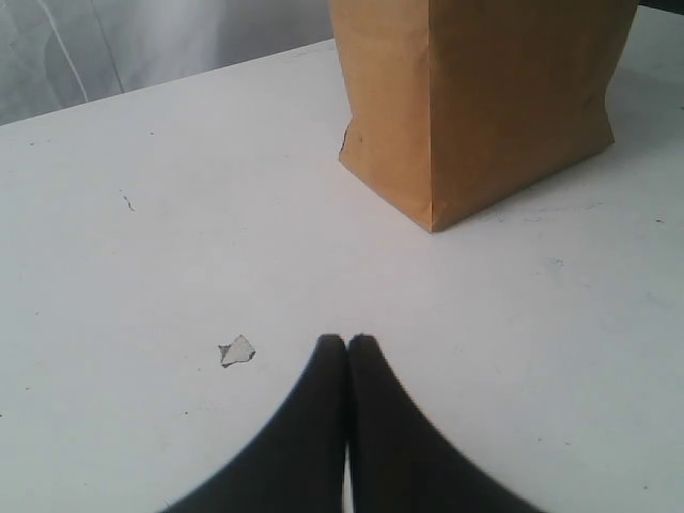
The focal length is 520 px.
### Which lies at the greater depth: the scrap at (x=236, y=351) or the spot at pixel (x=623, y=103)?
The spot at pixel (x=623, y=103) lies farther out.

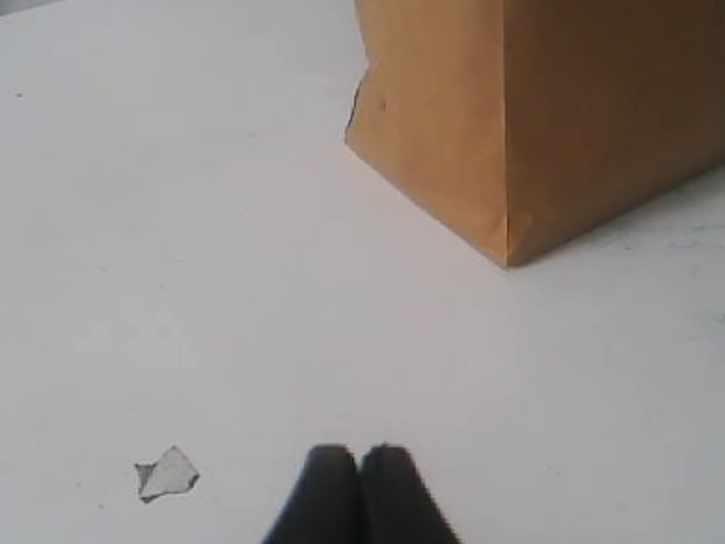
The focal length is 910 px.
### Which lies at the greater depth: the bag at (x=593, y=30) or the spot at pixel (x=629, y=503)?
The bag at (x=593, y=30) lies farther out.

